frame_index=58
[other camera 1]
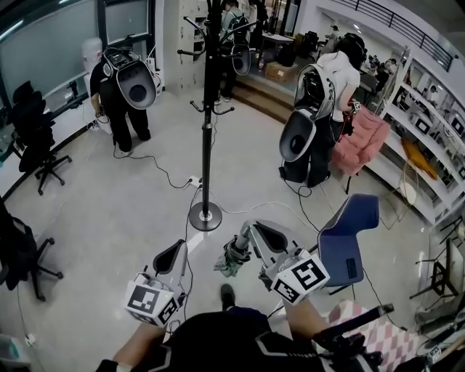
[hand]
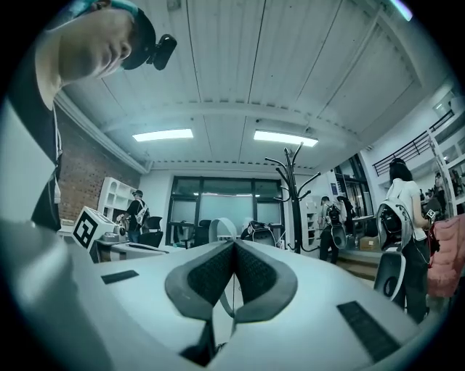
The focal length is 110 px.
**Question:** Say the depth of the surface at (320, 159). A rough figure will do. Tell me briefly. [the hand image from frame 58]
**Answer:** 2.8 m from the camera.

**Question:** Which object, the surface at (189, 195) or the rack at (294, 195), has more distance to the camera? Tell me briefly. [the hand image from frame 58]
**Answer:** That's the surface at (189, 195).

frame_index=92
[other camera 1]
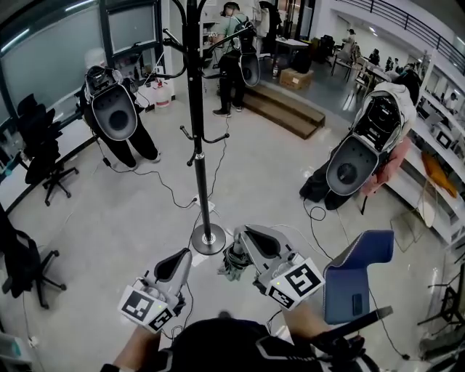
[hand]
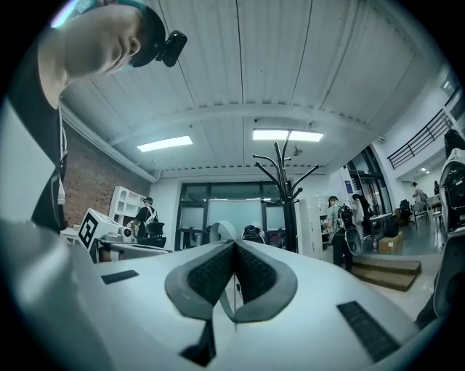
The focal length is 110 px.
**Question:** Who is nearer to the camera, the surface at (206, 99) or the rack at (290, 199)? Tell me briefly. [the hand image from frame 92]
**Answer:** Pretty sure it's the rack at (290, 199).

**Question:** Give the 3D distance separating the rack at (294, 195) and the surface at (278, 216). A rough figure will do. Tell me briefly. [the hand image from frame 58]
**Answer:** The distance is about 3.0 m.

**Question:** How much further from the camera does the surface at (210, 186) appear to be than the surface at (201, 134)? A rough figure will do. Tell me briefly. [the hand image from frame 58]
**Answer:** Depth difference is 1.3 m.

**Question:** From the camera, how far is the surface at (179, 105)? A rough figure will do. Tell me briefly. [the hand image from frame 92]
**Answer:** The camera is 1.4 m from the surface at (179, 105).

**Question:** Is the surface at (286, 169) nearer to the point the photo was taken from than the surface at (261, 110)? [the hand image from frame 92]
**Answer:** nope

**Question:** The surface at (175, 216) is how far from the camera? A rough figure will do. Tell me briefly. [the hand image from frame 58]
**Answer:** Somewhere near 3.1 m.

